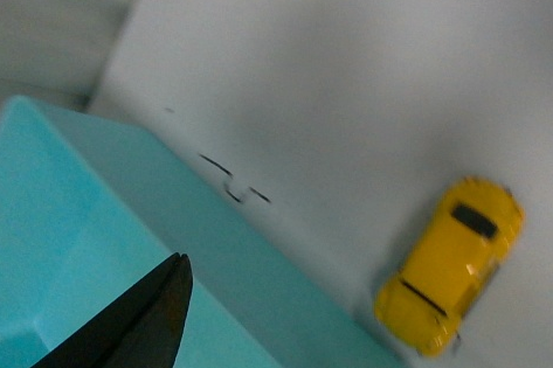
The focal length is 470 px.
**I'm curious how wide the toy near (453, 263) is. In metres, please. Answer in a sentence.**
The width of the toy near (453, 263) is 0.043 metres.

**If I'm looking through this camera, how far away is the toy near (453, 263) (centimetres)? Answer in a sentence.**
From the viewpoint of this photo, the toy near (453, 263) is 23.9 centimetres away.

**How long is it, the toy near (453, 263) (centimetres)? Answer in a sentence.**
End to end, the toy near (453, 263) spans about 10.4 centimetres.

